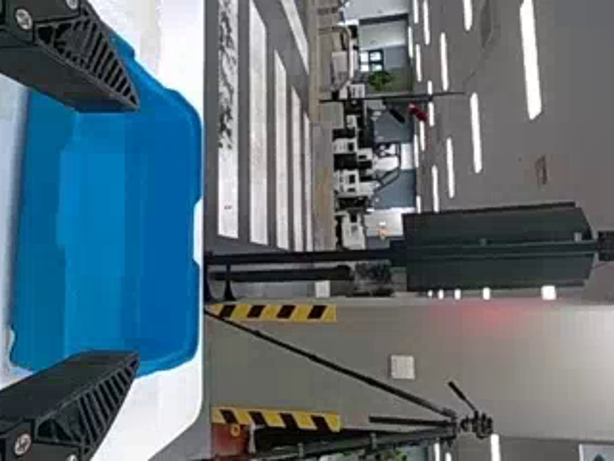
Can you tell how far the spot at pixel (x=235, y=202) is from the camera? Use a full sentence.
By my estimate, the spot at pixel (x=235, y=202) is 319 centimetres from the camera.

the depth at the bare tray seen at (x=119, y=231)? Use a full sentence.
Along the camera's viewing axis, the bare tray seen at (x=119, y=231) is 49 centimetres out.

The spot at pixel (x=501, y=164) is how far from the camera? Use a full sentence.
The scene depth at the spot at pixel (x=501, y=164) is 552 centimetres.

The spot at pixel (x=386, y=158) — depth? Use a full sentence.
The picture puts the spot at pixel (x=386, y=158) at a depth of 785 centimetres.

